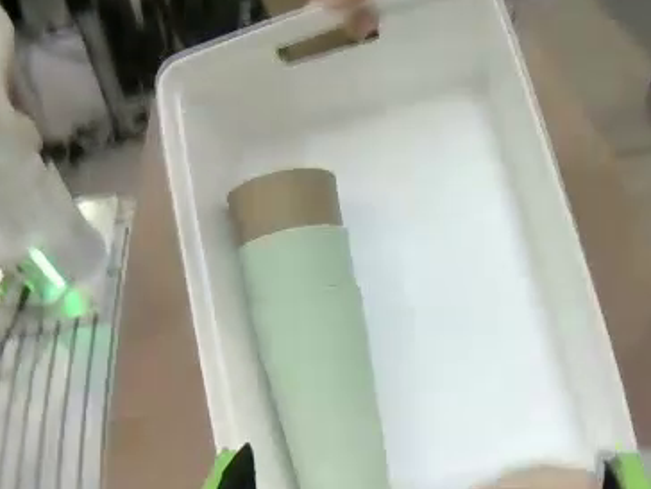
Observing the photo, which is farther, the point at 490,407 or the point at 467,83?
the point at 467,83

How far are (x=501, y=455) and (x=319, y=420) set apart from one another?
13.0cm

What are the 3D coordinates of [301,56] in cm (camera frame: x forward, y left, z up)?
(47.5, 2.0, 14.2)

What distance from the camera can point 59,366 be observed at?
0.827 m

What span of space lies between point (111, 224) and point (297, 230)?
649mm

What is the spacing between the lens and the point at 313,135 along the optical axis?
539 mm

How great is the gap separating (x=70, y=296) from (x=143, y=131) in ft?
6.192

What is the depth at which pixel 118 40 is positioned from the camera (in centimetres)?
255.6

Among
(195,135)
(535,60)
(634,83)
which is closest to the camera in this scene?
(195,135)

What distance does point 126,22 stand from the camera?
2586mm

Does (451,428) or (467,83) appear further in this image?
(467,83)

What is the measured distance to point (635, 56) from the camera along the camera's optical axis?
2.605 meters

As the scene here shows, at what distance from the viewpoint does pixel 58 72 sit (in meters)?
2.413

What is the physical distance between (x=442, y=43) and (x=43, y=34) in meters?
2.477

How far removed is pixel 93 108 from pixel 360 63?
233.0cm

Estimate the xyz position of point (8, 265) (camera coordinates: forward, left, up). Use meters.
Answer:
(0.869, 0.468, -0.028)

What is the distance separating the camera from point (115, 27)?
2.526m

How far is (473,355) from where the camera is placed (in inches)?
17.65

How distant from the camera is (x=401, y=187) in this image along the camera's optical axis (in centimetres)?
50.8

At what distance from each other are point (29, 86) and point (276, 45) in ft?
7.650

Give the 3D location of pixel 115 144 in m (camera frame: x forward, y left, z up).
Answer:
(2.634, 0.900, 0.428)

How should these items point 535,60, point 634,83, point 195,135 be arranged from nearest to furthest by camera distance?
1. point 195,135
2. point 535,60
3. point 634,83

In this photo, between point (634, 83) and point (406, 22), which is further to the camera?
point (634, 83)
